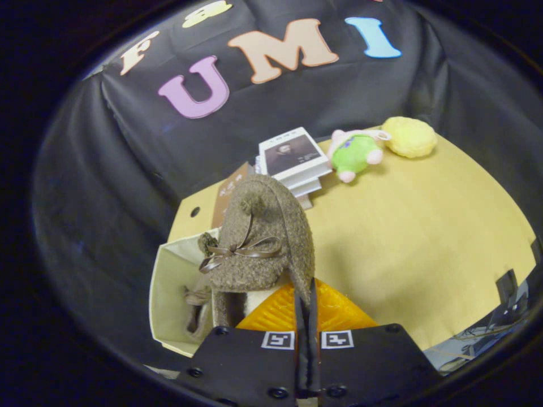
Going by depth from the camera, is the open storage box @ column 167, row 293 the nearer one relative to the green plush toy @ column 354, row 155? Yes
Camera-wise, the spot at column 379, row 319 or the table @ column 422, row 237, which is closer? spot at column 379, row 319
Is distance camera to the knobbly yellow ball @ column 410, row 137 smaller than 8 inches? No
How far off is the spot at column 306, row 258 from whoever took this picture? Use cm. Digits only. 13.8
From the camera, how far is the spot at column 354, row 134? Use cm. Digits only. 42.9
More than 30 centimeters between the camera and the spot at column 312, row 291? No
